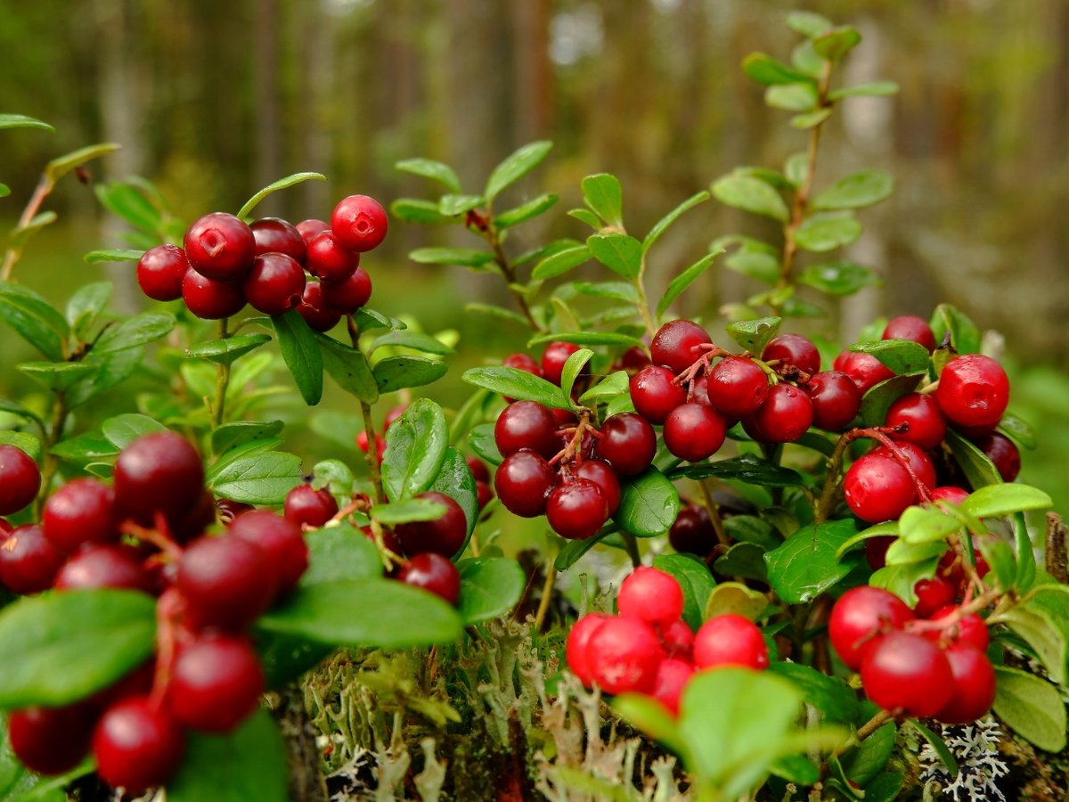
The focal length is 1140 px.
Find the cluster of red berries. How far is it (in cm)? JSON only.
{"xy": [270, 265], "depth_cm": 12.1}
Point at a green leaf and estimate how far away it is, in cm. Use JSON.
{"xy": [377, 619], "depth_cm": 9.3}
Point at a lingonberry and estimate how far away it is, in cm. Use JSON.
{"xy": [214, 683], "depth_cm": 8.4}
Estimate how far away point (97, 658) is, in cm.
8.4
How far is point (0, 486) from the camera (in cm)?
12.2
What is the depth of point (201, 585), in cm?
8.6
